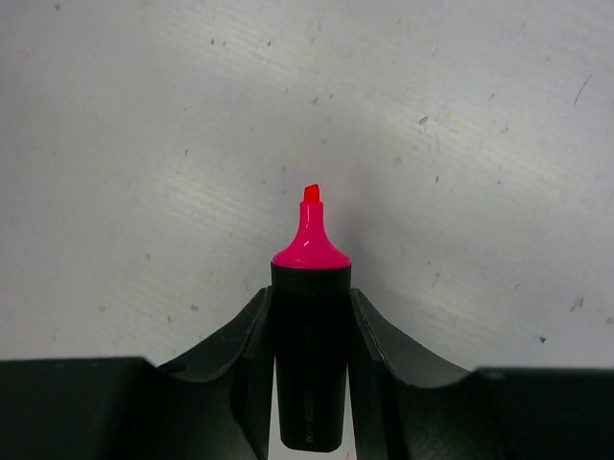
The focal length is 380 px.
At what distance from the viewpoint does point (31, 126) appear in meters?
0.173

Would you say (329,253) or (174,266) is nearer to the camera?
(329,253)

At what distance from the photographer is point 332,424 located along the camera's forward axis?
5.37 inches

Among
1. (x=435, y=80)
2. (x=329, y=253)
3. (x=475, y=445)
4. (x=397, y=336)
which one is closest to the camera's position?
(x=475, y=445)

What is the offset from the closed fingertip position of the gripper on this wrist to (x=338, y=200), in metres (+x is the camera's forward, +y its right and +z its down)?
(0.012, 0.011, -0.033)

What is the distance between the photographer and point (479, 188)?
153 mm

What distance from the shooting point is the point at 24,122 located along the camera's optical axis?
17.3 centimetres

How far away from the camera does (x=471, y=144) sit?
5.88 inches

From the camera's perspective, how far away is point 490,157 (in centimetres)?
15.0

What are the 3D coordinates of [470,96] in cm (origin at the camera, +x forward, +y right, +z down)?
(14.6, 6.1, -5.4)

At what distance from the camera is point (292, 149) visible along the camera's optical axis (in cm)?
15.9

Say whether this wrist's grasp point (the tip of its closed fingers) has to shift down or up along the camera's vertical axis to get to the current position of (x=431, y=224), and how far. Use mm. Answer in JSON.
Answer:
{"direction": "up", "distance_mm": 23}

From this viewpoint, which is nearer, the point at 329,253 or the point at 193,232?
the point at 329,253

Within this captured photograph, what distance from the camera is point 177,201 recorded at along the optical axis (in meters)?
0.172

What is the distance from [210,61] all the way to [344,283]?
107 mm

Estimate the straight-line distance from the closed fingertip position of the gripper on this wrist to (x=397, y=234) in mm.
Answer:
43

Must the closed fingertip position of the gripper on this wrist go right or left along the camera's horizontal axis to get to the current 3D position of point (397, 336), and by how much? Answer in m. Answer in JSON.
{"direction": "right", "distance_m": 0.023}

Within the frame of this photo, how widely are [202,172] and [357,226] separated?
0.237 feet

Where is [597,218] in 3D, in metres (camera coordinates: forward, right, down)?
(0.149, 0.113, -0.007)

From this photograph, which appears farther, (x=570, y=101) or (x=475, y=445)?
(x=570, y=101)

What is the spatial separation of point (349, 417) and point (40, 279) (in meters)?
0.171

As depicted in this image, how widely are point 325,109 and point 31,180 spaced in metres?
0.145

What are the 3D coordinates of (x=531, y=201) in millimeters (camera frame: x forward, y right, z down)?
(151, 88, -14)

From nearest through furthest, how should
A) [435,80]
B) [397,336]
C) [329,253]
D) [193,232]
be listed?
[397,336] < [329,253] < [435,80] < [193,232]

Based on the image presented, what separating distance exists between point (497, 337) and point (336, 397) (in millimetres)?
80

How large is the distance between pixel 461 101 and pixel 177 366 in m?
0.136

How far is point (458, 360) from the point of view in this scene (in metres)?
0.170
